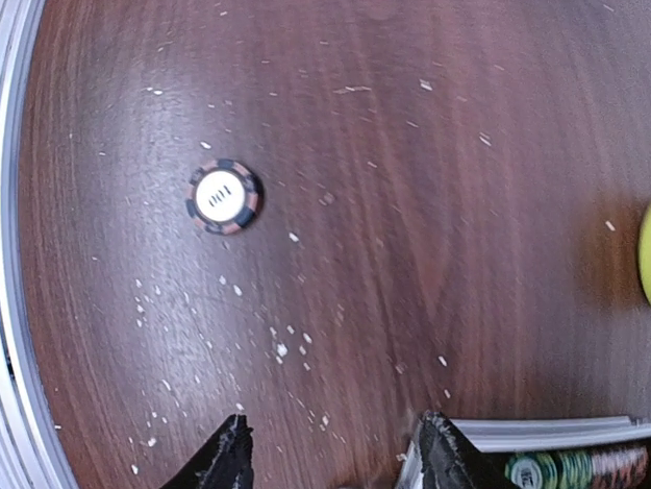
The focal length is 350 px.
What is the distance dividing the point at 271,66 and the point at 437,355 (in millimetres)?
192

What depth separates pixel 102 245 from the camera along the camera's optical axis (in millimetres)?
186

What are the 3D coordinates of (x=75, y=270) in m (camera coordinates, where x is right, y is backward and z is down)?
(-0.159, -0.185, 0.017)

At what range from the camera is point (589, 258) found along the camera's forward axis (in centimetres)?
18.9

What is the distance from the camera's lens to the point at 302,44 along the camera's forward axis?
0.188m

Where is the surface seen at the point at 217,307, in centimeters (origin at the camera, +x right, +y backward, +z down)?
(-5.9, -18.6, 3.4)

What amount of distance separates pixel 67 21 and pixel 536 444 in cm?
43.5

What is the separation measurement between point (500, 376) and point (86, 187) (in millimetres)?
282

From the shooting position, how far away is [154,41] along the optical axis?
18.7cm

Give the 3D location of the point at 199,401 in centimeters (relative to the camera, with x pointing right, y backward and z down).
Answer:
(-7.5, -18.6, 9.3)

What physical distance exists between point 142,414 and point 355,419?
13.3 centimetres

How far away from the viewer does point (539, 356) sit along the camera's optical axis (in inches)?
7.39

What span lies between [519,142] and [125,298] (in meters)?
0.256

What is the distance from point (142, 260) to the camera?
0.186m

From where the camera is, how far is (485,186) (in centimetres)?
18.8

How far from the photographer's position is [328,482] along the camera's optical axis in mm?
186

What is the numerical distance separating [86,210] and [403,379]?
0.709 feet

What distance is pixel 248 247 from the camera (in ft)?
0.612
